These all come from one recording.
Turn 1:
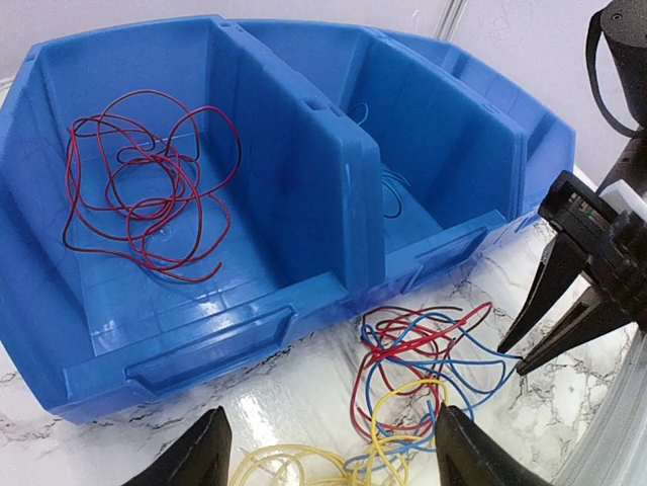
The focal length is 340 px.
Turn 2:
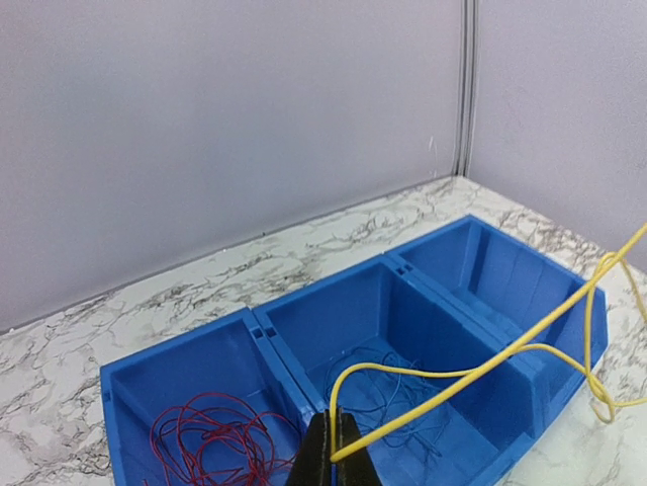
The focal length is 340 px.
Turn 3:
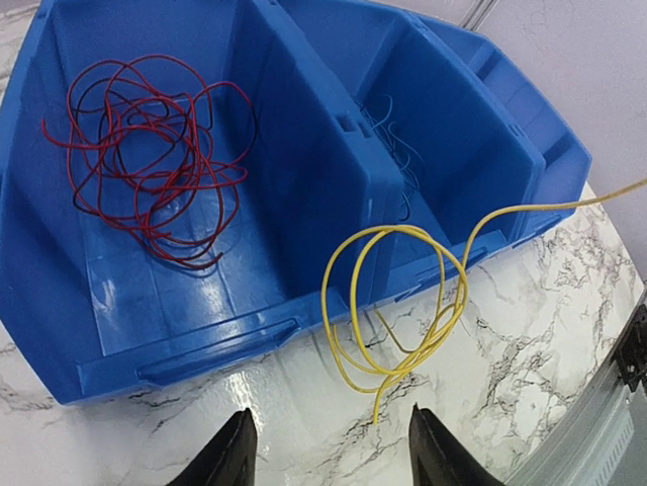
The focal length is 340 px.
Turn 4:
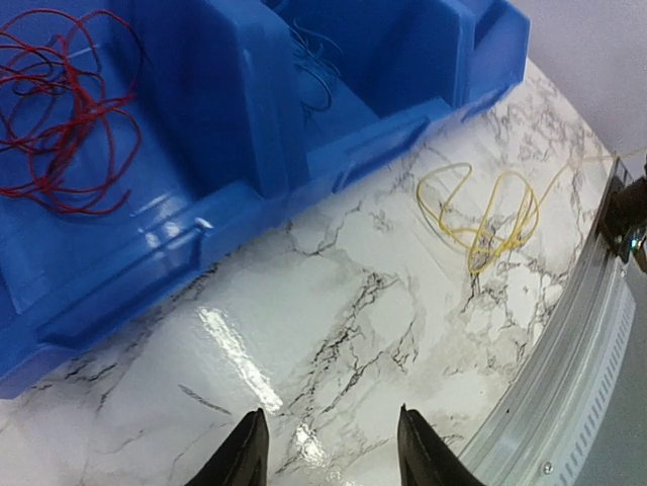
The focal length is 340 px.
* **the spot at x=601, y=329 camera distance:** 0.266 m
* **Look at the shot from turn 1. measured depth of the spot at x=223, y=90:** 0.220 m
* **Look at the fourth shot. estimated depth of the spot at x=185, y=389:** 0.145 m
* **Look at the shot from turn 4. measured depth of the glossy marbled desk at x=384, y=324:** 0.192 m
